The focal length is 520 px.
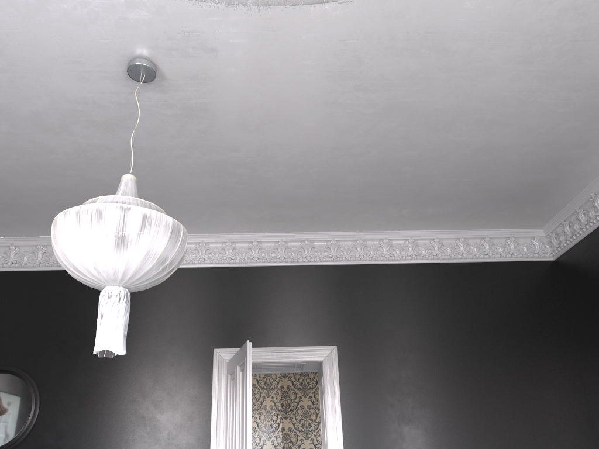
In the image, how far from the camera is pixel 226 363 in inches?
228

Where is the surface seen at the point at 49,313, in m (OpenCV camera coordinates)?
(-2.87, 0.90, 5.94)

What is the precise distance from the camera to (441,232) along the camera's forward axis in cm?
645

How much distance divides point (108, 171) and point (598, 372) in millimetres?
5527

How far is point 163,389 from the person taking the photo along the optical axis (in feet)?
18.5

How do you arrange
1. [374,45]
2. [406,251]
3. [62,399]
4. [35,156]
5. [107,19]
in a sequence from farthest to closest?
[406,251] > [62,399] > [35,156] > [374,45] > [107,19]

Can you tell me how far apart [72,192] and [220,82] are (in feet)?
7.66

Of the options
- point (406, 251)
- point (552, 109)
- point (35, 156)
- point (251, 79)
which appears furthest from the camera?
point (406, 251)

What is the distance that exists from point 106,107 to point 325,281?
323 cm

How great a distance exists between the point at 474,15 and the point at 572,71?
1.08m

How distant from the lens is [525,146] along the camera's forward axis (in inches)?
189

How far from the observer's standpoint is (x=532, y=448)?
5541 millimetres

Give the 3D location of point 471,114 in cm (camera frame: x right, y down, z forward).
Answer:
(144, -101, 435)

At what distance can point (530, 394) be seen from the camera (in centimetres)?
578

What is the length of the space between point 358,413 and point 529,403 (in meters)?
1.91

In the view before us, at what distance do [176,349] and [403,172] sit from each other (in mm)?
3149

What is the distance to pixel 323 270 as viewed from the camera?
6299 mm

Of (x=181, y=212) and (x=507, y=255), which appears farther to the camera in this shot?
(x=507, y=255)

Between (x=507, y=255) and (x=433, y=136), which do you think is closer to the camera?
(x=433, y=136)

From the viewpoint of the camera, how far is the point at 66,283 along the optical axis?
611 centimetres

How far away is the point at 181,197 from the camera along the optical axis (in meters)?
5.46

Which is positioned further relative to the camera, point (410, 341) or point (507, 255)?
point (507, 255)

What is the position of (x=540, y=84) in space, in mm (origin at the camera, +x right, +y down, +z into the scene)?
(1876, -1170, 4032)
